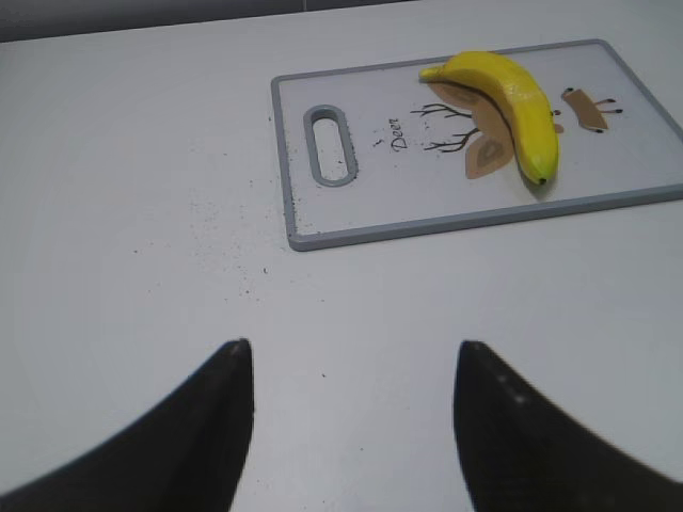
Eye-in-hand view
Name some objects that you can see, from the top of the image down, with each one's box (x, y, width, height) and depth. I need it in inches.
1. gray cutting board: [272, 39, 411, 212], 17.8 in
2. yellow banana: [419, 51, 140, 134], 17.9 in

